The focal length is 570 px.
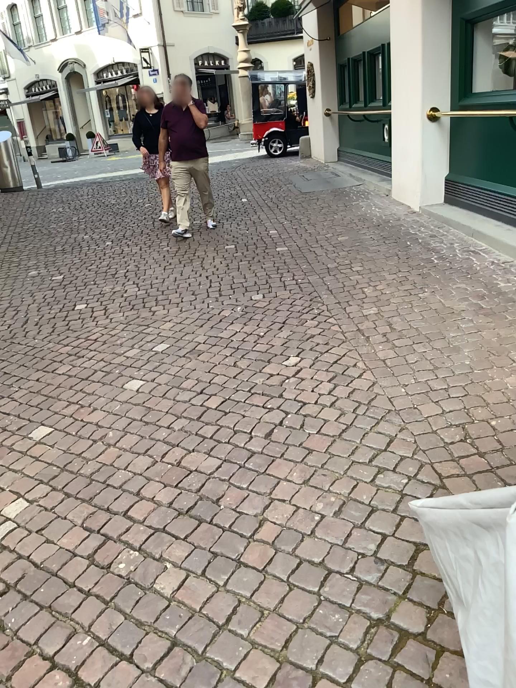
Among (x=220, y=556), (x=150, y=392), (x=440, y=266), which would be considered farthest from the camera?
(x=440, y=266)

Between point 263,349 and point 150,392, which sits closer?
point 150,392

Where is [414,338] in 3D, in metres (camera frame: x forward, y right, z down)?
(3.35, 0.92, 0.01)

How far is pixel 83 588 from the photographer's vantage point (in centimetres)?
195

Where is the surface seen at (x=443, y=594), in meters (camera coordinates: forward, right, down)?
(1.72, 0.56, 0.78)

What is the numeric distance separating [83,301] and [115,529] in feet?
10.3

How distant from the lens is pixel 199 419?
2869 mm

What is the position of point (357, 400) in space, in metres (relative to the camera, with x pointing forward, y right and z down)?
(2.81, 0.49, 0.31)

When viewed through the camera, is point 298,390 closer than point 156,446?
No

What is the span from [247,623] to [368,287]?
2.97 m

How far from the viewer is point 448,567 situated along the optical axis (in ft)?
3.45

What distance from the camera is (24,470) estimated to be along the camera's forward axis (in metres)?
2.70

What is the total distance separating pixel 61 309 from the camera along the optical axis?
4.88 metres

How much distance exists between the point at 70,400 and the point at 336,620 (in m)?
2.14

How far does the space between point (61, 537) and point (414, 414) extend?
62.4 inches

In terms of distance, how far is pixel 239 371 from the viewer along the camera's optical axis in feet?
10.8

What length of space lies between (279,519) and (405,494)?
0.48m

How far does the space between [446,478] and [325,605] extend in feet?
2.39

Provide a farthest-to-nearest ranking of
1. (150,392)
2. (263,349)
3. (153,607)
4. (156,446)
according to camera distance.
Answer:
(263,349), (150,392), (156,446), (153,607)

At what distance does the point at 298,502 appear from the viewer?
218 centimetres

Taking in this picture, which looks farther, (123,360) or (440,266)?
(440,266)

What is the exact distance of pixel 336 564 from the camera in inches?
73.7

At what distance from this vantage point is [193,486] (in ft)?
7.80
